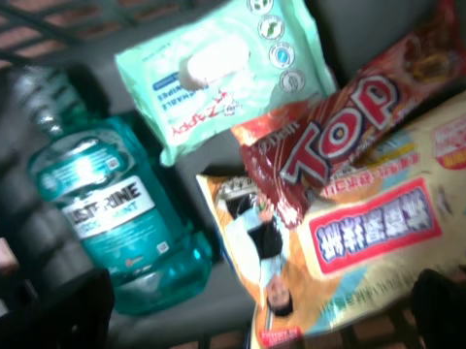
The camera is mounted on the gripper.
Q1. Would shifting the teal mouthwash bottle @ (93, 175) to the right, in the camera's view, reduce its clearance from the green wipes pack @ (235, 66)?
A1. yes

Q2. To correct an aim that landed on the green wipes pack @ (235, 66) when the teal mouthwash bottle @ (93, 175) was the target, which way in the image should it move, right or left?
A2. left

